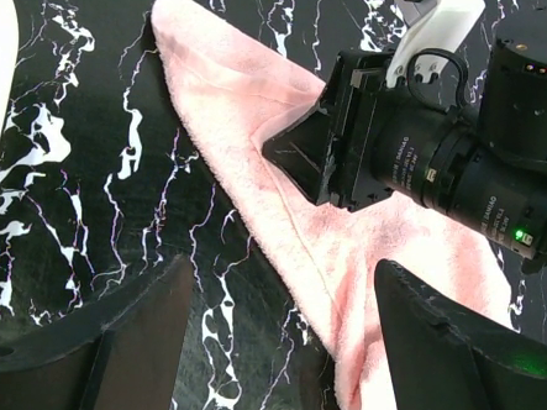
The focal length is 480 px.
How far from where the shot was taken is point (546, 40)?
18.8 cm

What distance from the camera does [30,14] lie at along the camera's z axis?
32.6cm

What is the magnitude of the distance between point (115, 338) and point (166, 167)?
27.5cm

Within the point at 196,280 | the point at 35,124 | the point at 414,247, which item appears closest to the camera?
the point at 35,124

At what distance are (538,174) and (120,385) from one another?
0.667 feet

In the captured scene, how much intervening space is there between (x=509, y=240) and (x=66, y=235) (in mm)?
263

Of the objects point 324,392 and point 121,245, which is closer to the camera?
point 121,245

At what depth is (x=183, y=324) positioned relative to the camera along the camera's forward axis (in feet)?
0.46

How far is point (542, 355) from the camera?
7.6cm

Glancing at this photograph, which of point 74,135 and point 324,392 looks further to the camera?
point 324,392

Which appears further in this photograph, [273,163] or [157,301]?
[273,163]

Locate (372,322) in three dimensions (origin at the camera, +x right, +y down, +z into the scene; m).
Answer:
(0.081, 0.097, 0.390)

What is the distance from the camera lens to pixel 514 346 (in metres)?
0.08

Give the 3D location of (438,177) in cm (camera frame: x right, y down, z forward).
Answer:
(8.8, -1.5, 25.3)

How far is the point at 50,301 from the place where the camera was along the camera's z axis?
0.992ft

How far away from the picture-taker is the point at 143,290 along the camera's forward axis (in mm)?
110

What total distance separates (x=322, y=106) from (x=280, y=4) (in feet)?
0.57

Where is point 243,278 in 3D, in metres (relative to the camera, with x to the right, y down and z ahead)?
(-0.022, 0.056, 0.366)

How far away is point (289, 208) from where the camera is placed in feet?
1.25

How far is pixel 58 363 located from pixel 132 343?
0.03m

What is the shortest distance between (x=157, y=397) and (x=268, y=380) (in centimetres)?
26.3

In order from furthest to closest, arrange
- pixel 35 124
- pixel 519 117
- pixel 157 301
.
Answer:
1. pixel 35 124
2. pixel 519 117
3. pixel 157 301

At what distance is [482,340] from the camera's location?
83mm
